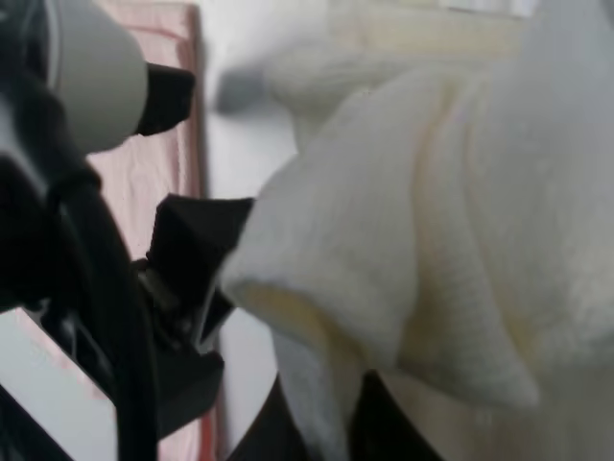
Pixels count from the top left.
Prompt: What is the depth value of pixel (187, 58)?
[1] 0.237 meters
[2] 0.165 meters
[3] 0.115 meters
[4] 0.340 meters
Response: [1] 0.237 meters

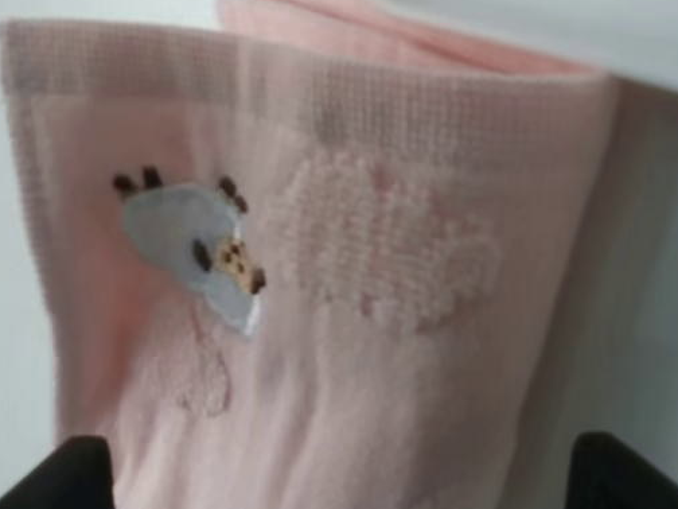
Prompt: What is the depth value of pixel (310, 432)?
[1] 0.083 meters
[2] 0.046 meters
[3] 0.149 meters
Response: [3] 0.149 meters

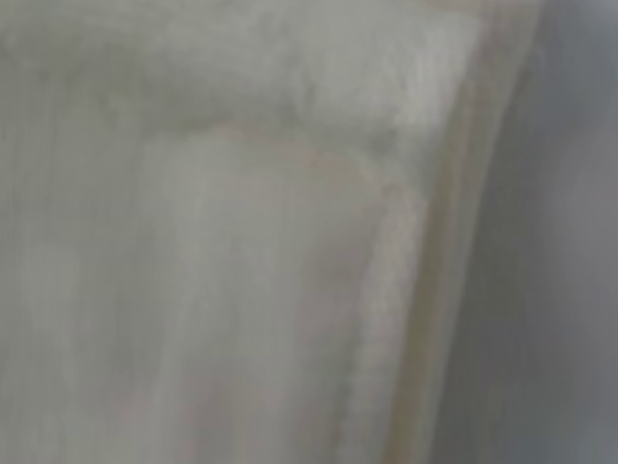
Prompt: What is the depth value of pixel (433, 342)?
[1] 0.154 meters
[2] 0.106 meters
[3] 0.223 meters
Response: [1] 0.154 meters

